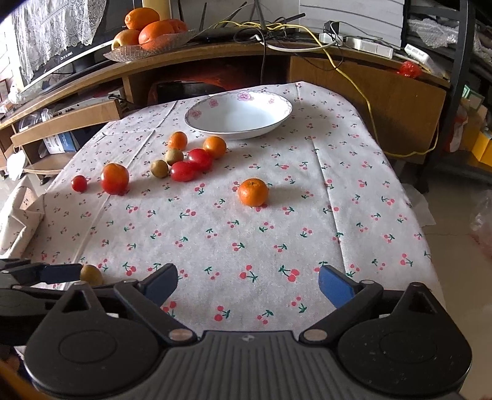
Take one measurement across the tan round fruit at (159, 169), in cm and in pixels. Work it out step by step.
True size ≈ 2.6 cm
Edges: (157, 159), (161, 178)
Size in pixels = √((161 - 157)² + (178 - 159)²) = 19 px
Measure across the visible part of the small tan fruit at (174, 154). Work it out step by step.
True size ≈ 2.7 cm
Edges: (164, 159), (182, 151)
Size in pixels = √((182 - 164)² + (159 - 151)²) = 20 px
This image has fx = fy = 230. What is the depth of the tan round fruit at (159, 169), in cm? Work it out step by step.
Depth = focal length × true size / size in pixels = 230 × 2.6 / 19 = 31.5 cm
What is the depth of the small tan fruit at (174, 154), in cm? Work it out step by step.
Depth = focal length × true size / size in pixels = 230 × 2.7 / 20 = 31.1 cm
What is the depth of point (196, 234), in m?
0.234
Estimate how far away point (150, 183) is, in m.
0.295
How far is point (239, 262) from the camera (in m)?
0.208
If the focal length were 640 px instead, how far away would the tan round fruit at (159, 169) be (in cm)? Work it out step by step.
Depth = focal length × true size / size in pixels = 640 × 2.6 / 19 = 87.6 cm
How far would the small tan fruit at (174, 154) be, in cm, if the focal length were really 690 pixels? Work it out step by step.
Depth = focal length × true size / size in pixels = 690 × 2.7 / 20 = 93.2 cm
